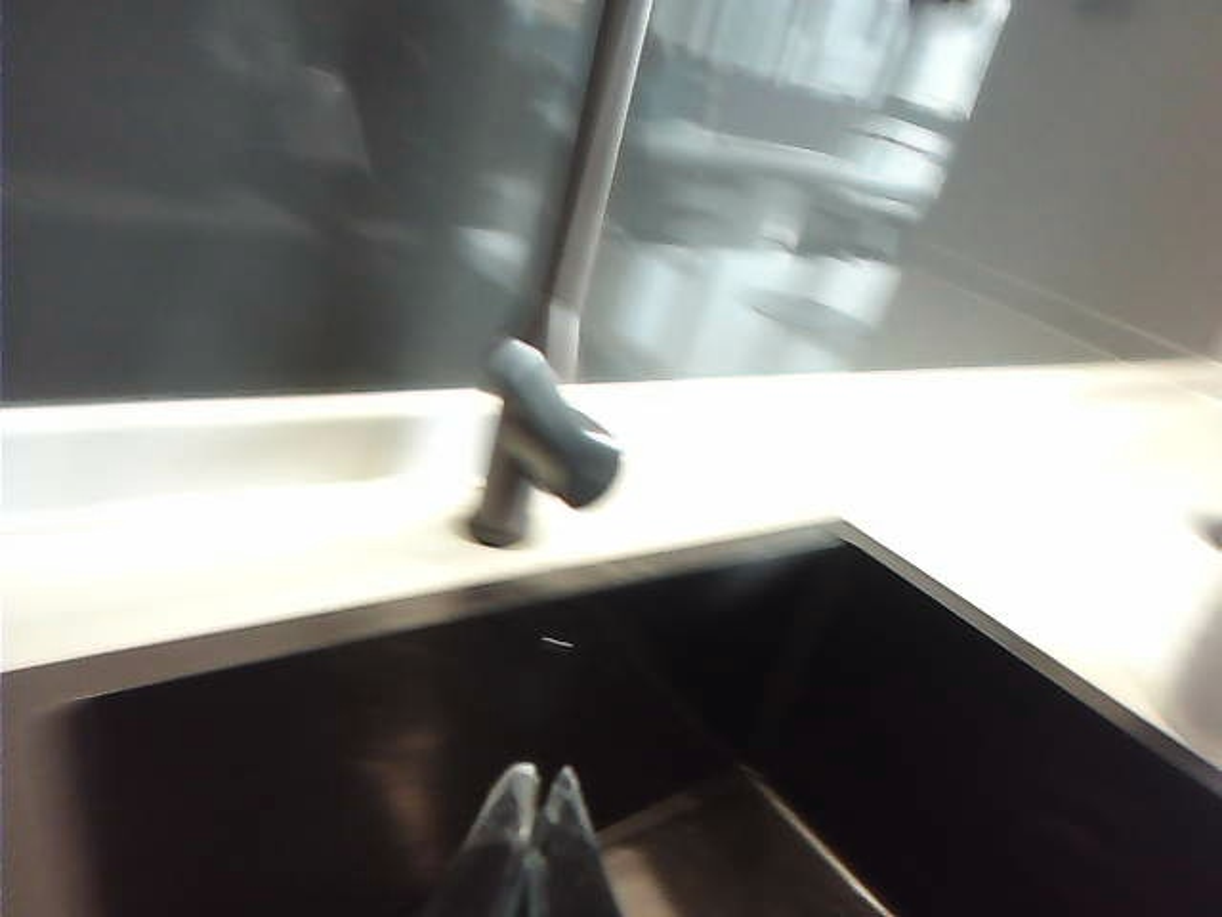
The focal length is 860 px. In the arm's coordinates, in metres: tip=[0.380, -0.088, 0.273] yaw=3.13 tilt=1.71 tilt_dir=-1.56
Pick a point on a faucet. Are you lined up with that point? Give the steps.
Faucet: pixel (554, 325)
Spot straight below the gripper: below the picture
Error right in the picture ≈ -0.027 m
Error up in the picture ≈ 0.370 m
Picture right, in the arm's axes = (cos(yaw), sin(yaw)) = (cos(3.13), sin(3.13)) = (-1.000, 0.012)
Picture up, in the arm's axes = (-sin(yaw), cos(yaw)) = (-0.012, -1.000)
Move = error right × picture right + error up × picture up = -0.027 × (-1.000, 0.012) + 0.370 × (-0.012, -1.000) = (0.023, -0.370) m
New position = tip + move = (0.380, -0.088) + (0.023, -0.370) = (0.403, -0.458) m
Distance to move = √(0.023² + (-0.370)²) = 0.371 m
Lined up (within 0.02 m)? 0.371 ≥ 0.02, so no
